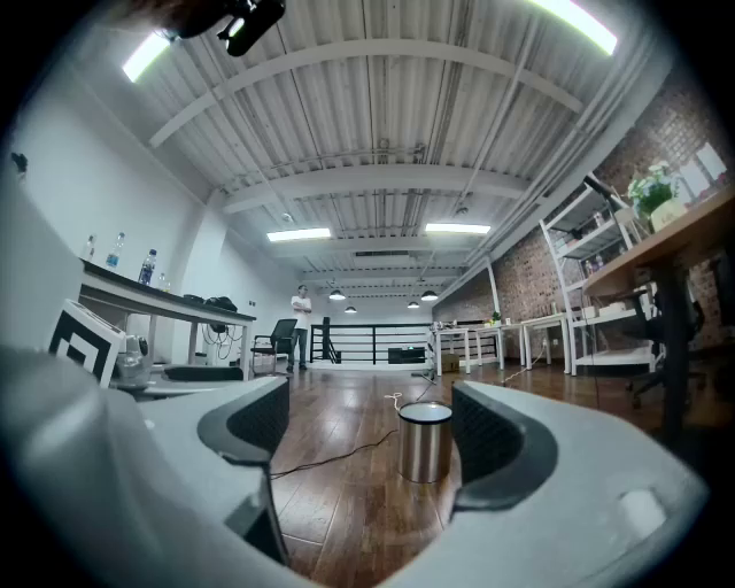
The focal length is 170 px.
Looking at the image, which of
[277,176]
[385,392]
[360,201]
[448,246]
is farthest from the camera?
[448,246]

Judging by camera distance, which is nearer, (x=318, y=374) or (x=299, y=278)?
(x=318, y=374)

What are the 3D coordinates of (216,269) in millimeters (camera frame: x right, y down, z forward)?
(-2718, -467, 2466)

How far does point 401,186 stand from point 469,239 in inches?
101.40

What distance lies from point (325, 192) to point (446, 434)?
9.157 ft

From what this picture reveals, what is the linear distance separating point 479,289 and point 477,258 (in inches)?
34.48

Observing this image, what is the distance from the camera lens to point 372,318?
15.890 feet

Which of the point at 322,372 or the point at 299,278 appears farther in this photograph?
the point at 299,278

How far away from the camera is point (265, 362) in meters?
3.38

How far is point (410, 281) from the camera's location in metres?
5.05

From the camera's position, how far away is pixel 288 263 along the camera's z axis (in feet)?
16.07

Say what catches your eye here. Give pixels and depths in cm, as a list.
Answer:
- wastebasket [425,442]: 51.2 cm

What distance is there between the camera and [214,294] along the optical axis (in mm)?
2411

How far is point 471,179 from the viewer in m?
1.90

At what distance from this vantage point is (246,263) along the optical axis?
10.691ft

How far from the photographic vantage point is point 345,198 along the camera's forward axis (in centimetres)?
275.6

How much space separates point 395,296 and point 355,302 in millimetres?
1174

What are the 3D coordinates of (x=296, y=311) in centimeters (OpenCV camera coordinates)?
(-149.7, 33.4, 339.1)
